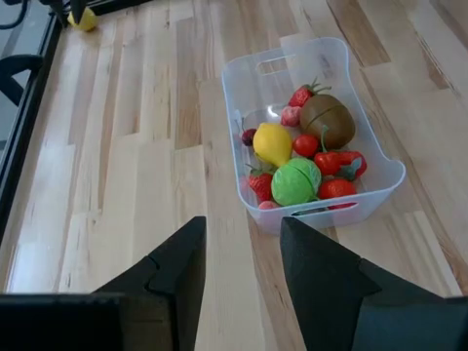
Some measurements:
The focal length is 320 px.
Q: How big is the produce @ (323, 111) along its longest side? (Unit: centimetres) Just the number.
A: 6
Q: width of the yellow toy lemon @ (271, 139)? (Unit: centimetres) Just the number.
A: 4
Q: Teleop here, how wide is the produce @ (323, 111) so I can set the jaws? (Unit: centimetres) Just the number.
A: 4
